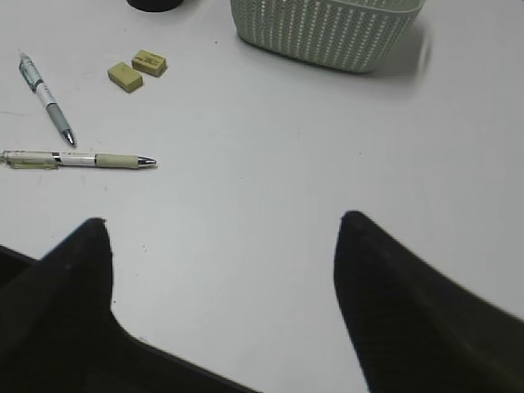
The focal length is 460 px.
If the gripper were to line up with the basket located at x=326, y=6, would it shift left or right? right
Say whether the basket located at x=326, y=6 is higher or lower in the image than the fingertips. higher
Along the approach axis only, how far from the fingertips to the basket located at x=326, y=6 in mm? 364
